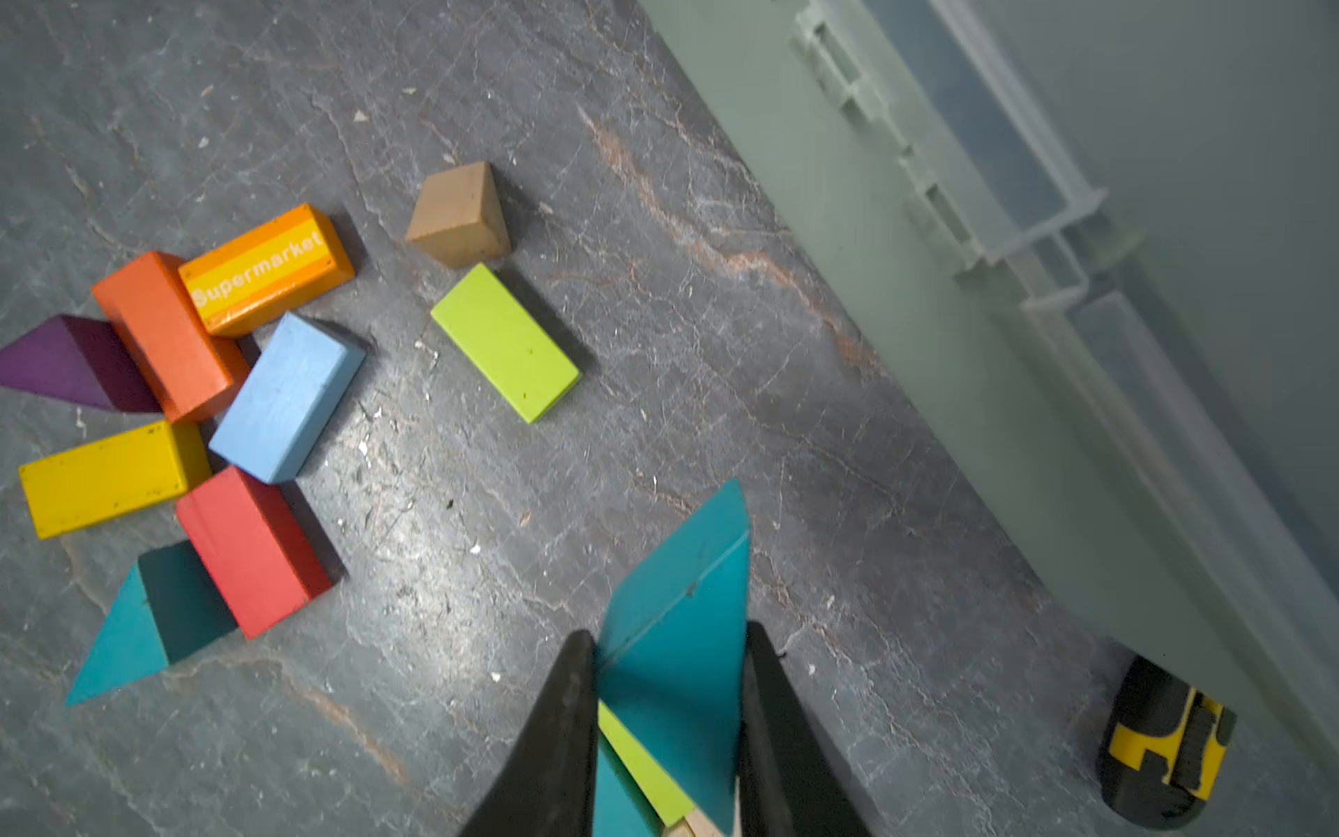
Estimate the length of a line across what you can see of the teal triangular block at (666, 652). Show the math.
Actual size ≈ 2.6 cm
Endpoints: (597, 649), (743, 657)
Size in pixels = √((743 − 597)² + (657 − 649)²) = 146 px
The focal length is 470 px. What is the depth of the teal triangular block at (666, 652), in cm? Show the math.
Depth = focal length × actual size / size in pixels = 470 × 2.6 / 146 = 8.4 cm
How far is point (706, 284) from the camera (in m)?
0.214
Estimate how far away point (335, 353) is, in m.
0.190
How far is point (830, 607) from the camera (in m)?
0.215
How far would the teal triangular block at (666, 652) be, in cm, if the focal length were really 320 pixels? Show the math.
Depth = focal length × actual size / size in pixels = 320 × 2.6 / 146 = 5.7 cm
